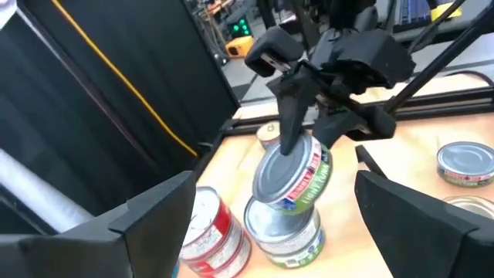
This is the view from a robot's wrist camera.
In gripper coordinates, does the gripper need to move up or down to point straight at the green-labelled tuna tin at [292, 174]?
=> down
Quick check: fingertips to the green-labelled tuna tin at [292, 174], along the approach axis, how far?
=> 4.4 inches
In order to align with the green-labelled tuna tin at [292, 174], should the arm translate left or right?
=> right
